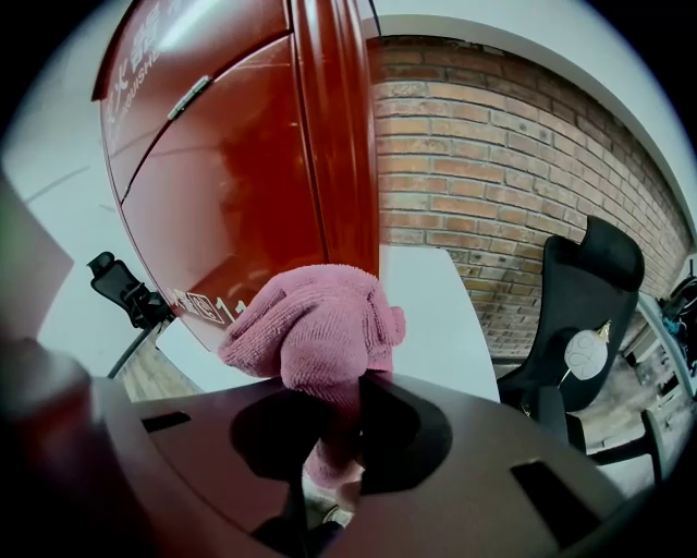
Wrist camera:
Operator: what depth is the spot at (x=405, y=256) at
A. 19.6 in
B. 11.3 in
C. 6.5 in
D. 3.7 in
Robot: A
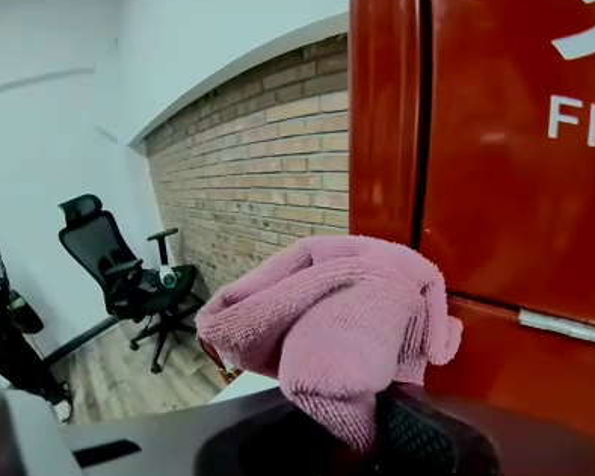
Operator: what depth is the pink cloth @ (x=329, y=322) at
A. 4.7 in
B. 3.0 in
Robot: B
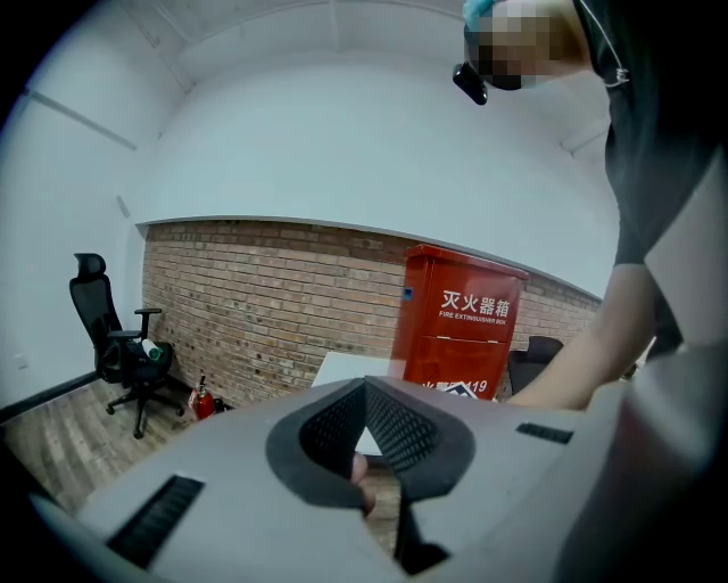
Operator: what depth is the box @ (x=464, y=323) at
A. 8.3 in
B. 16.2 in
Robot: B
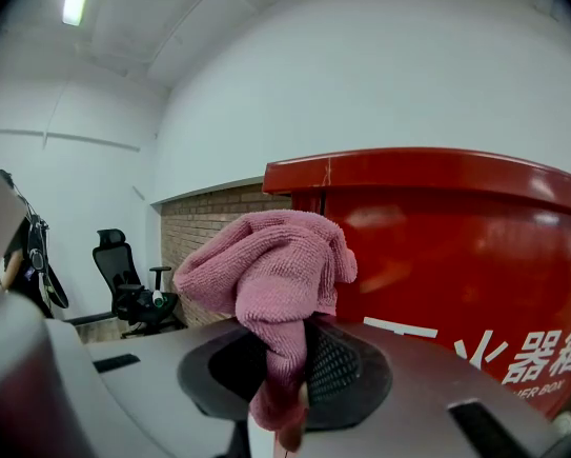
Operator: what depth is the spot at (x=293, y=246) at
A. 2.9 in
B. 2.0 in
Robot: A
